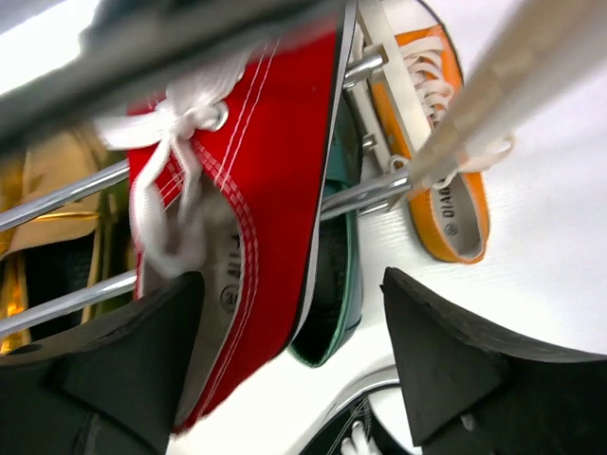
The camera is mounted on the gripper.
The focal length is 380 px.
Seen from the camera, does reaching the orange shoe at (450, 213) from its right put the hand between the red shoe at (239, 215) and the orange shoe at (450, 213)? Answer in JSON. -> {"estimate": "no"}
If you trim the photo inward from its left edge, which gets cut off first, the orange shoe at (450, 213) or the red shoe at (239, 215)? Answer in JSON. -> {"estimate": "the red shoe"}
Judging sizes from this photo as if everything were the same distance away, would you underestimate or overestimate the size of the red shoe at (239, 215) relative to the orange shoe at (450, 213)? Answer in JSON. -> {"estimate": "overestimate"}
